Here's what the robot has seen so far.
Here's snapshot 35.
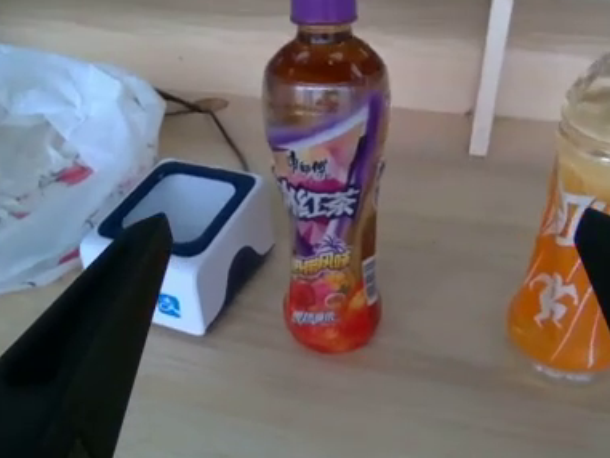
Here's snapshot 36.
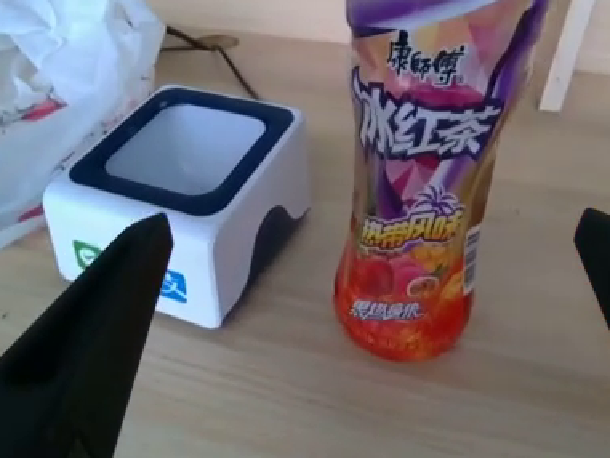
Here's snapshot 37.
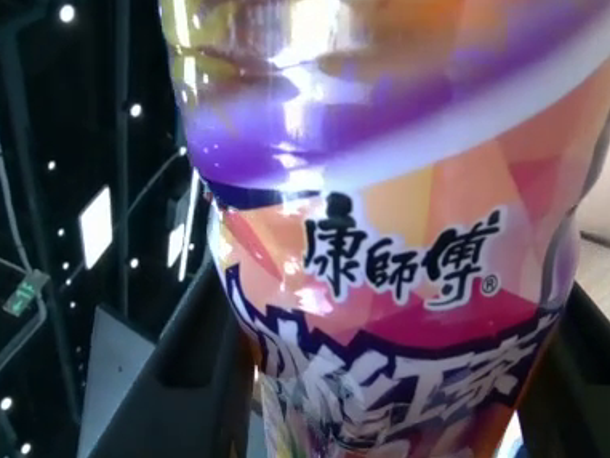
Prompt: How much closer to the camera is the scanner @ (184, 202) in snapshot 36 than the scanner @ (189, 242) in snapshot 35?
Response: 0.111 metres

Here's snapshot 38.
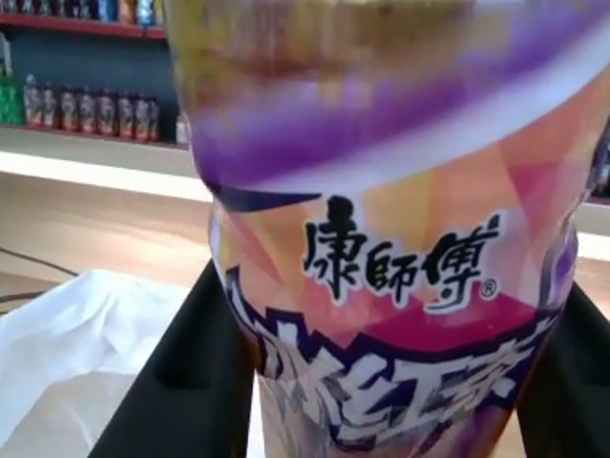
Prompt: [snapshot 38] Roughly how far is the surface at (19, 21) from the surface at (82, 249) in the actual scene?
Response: 1.525 metres

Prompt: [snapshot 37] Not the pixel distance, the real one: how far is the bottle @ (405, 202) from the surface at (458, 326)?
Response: 0.021 metres

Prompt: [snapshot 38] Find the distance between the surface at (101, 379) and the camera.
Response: 0.421 metres

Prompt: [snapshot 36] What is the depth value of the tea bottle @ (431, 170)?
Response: 0.175 metres

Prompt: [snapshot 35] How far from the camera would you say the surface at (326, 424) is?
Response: 0.306 metres

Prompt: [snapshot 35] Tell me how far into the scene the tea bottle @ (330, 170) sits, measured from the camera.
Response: 0.257 metres

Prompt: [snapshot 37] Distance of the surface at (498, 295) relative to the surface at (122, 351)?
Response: 0.630 metres

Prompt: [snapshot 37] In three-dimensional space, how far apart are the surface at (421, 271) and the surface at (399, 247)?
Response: 0.005 metres

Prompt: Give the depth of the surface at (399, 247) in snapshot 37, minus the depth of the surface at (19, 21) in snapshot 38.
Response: -1.753 metres

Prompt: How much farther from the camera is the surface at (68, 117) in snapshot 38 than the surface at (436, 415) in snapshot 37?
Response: 1.826 metres

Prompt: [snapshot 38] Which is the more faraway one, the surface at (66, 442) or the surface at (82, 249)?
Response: the surface at (82, 249)

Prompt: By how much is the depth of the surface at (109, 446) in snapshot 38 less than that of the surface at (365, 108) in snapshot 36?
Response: 0.101 metres

